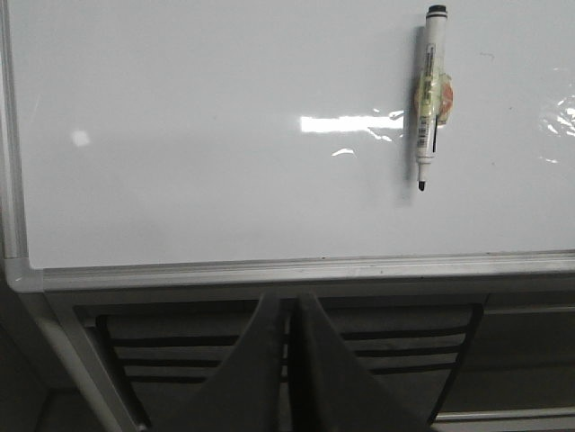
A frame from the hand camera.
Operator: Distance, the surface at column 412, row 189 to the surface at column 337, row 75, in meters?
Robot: approximately 0.110m
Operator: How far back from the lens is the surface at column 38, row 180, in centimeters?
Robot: approximately 35.6cm
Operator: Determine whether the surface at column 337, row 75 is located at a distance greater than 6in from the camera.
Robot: yes
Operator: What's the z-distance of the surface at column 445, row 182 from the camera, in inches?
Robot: approximately 14.2in
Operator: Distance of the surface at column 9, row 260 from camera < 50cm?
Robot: yes
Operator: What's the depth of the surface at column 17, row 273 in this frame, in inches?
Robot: approximately 14.1in
